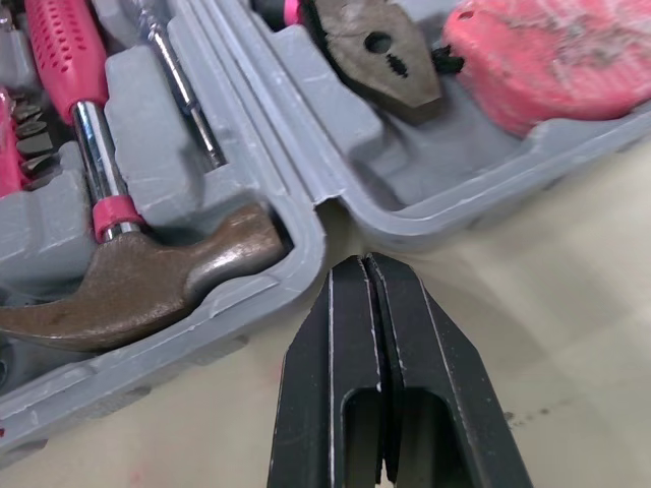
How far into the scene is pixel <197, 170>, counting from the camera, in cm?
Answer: 10.6 cm
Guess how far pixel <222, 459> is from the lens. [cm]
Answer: 9.0 cm
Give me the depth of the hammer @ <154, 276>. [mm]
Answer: 91 mm
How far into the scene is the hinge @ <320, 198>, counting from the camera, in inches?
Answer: 3.7 in
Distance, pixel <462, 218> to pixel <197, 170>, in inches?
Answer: 2.7 in
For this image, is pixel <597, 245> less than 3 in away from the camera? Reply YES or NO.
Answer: NO
